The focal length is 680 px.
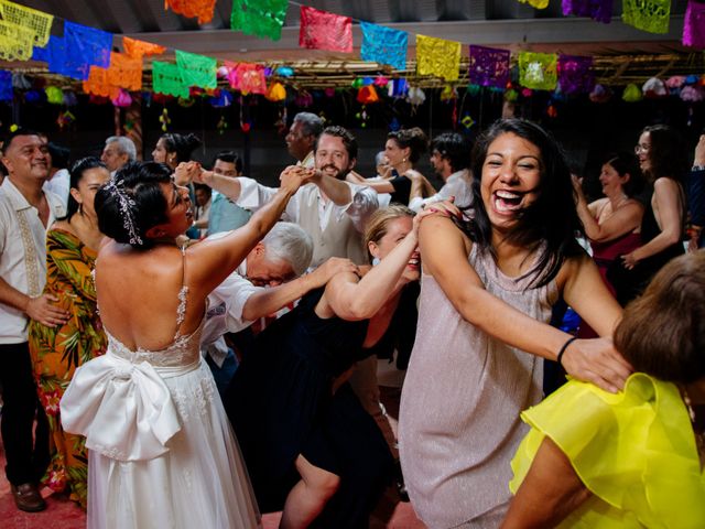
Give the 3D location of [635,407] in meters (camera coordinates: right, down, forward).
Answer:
(0.42, 0.21, 1.00)

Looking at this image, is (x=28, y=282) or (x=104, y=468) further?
(x=28, y=282)

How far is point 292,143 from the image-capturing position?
3.86m

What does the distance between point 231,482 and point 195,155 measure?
920cm

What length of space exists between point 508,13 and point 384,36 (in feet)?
7.34

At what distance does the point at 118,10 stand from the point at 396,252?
7.36 meters

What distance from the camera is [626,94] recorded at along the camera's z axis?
23.8ft

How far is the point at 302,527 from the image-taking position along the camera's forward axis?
1994 mm

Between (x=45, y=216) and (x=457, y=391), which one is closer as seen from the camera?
(x=457, y=391)

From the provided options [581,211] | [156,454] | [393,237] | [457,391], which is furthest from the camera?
[581,211]

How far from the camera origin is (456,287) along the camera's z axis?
4.41ft

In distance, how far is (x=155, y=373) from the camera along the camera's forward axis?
69.7 inches

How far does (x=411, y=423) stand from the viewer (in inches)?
58.5

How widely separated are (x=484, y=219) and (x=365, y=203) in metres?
1.76

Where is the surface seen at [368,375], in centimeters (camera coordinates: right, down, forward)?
(7, 46, 281)

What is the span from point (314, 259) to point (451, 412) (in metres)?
2.00

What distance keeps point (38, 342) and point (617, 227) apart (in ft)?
9.71

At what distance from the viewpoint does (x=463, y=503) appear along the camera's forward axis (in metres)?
1.40

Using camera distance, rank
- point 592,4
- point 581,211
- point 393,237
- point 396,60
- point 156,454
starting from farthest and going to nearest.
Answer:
1. point 396,60
2. point 592,4
3. point 581,211
4. point 393,237
5. point 156,454

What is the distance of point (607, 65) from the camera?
7336 mm

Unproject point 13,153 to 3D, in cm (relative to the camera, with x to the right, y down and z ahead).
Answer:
(-145, -48, 290)

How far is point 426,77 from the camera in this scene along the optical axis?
8250mm

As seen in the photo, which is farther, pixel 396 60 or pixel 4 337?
pixel 396 60
